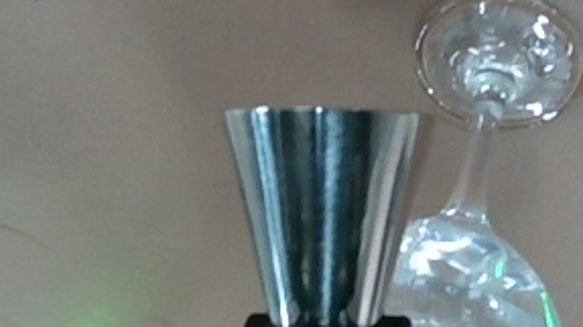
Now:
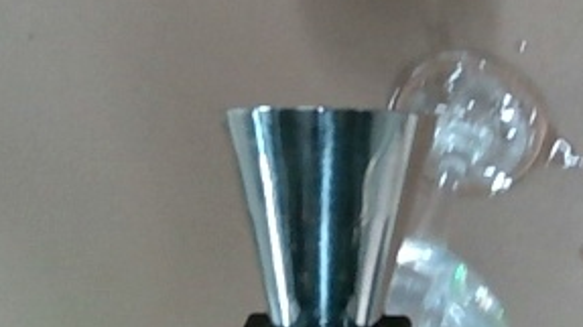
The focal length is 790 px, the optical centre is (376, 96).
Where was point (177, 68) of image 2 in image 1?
[190, 20]
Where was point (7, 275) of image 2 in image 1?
[53, 221]
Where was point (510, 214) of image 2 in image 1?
[552, 143]
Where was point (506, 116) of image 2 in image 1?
[541, 51]
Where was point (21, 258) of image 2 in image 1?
[64, 206]
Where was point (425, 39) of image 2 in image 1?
out of view
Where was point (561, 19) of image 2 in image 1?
out of view
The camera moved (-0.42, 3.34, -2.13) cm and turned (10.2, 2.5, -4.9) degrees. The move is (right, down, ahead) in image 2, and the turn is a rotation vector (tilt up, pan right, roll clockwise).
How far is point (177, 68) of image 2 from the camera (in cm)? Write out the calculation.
Same point in image 1: (190, 20)
Lens distortion: small
Without the rotation = (190, 20) rotated by (-10.2, -2.5, 4.9) degrees = (155, 144)
Parallax in y = 144 - 68 = 76 px
Pixels from centre = 144 - 96 = 48 px
Depth = (focal length · move down - pixels from centre · move ahead) / parallax = (790 · 3.34 - 48 · (-2.13)) / 76 = (2638.6 - (-102.24)) / 76 = 2740.84 / 76 = 36.1 cm
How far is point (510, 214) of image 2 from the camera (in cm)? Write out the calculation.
Same point in image 1: (552, 143)
Lens distortion: small
Without the rotation = (552, 143) rotated by (-10.2, -2.5, 4.9) degrees = (510, 300)
Parallax in y = 300 - 214 = 86 px
Pixels from centre = 300 - 96 = 204 px
Depth = (focal length · move down - pixels from centre · move ahead) / parallax = (790 · 3.34 - 204 · (-2.13)) / 86 = (2638.6 - (-434.52)) / 86 = 3073.12 / 86 = 35.7 cm
